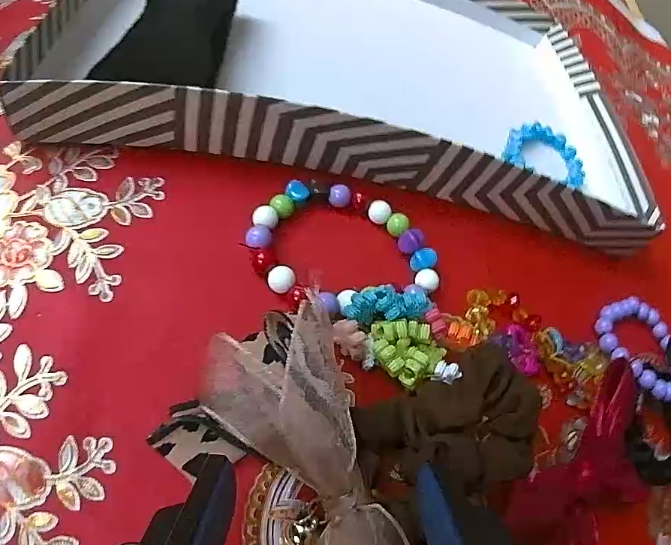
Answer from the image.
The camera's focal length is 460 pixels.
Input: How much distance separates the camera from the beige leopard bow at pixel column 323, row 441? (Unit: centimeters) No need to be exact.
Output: 12 cm
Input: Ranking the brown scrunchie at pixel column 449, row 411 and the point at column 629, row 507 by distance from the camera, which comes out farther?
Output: the point at column 629, row 507
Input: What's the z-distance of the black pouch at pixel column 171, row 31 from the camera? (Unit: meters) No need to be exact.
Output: 0.18 m
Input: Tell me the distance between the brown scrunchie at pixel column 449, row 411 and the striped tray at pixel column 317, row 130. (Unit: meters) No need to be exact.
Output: 0.11 m
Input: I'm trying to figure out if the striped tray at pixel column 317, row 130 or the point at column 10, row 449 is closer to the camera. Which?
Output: the point at column 10, row 449
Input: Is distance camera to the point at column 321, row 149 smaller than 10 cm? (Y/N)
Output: N
